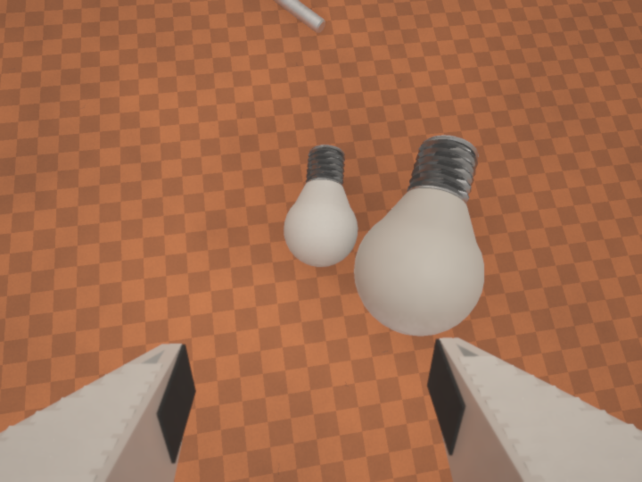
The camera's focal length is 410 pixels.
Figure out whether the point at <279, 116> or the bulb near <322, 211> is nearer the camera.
the bulb near <322, 211>
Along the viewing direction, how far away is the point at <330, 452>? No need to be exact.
approx. 163 mm
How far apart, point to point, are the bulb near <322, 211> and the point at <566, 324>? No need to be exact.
approx. 124 mm
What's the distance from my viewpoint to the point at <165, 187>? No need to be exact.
approx. 190 mm
